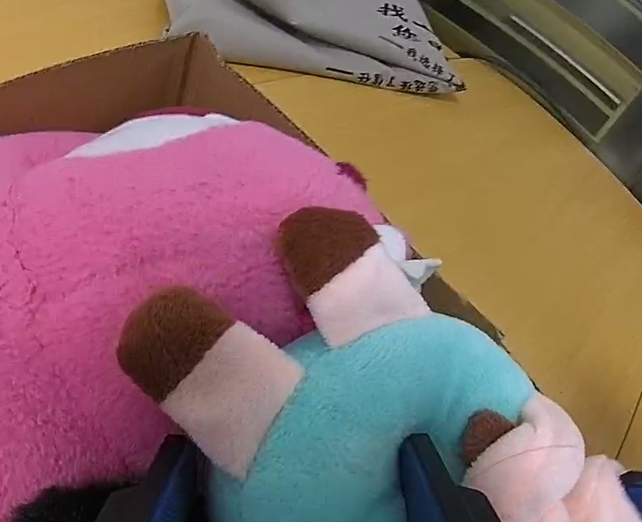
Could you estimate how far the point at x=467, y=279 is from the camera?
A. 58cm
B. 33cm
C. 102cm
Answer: B.
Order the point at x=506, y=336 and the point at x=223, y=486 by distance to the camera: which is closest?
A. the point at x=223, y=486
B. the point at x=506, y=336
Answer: A.
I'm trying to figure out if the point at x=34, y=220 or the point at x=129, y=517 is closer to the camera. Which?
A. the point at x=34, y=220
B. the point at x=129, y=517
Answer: B.
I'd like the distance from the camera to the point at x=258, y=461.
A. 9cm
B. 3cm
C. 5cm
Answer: A.
